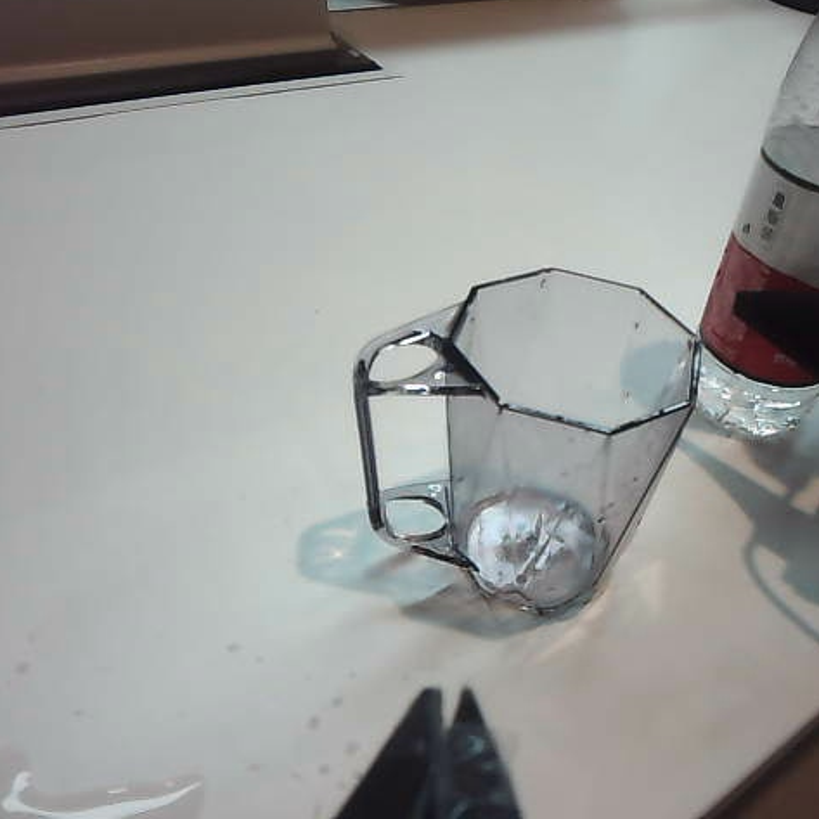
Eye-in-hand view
Operator: How far does the hand have to reach forward to get level with the mug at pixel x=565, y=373, in millimetres? Reply in plain English.
Robot: 192 mm more.
Operator: The mug right of the gripper? Answer yes or no.
Robot: yes
